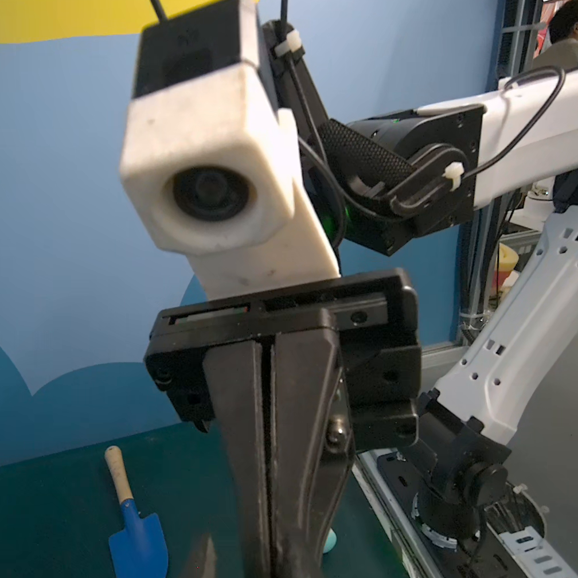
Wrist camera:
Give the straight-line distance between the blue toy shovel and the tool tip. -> 0.415 meters
